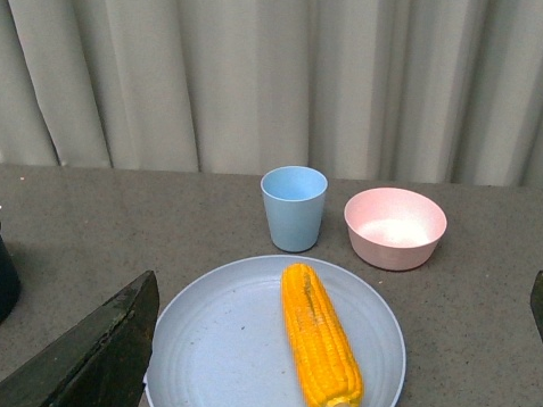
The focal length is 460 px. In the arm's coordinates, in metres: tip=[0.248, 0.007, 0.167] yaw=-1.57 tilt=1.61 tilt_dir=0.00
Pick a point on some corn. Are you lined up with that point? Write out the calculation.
Corn: at (321, 340)
Going straight down, the gripper lands: below the image
Error right in the image ~ 0.006 m
Error up in the image ~ 0.191 m
Image right, in the arm's axes = (cos(yaw), sin(yaw)) = (cos(-1.57), sin(-1.57)) = (0.001, -1.000)
Image up, in the arm's axes = (-sin(yaw), cos(yaw)) = (1.000, 0.001)
Move = error right * image right + error up * image up = 0.006 * (0.001, -1.000) + 0.191 * (1.000, 0.001) = (0.191, -0.006) m
Target = tip + move = (0.248, 0.007) + (0.191, -0.006) = (0.439, 0.001) m
Distance to move = sqrt(0.191**2 + (-0.006)**2) = 0.191 m
Lined up (within 0.02 m)? 0.191 >= 0.02, so no
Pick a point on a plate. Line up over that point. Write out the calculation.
Plate: at (219, 357)
Going straight down, the gripper lands: below the image
Error right in the image ~ -0.086 m
Error up in the image ~ 0.214 m
Image right, in the arm's axes = (cos(yaw), sin(yaw)) = (cos(-1.57), sin(-1.57)) = (0.001, -1.000)
Image up, in the arm's axes = (-sin(yaw), cos(yaw)) = (1.000, 0.001)
Move = error right * image right + error up * image up = -0.086 * (0.001, -1.000) + 0.214 * (1.000, 0.001) = (0.214, 0.086) m
Target = tip + move = (0.248, 0.007) + (0.214, 0.086) = (0.462, 0.093) m
Distance to move = sqrt(0.214**2 + 0.086**2) = 0.231 m
Lined up already (within 0.02 m)? 0.231 >= 0.02, so no
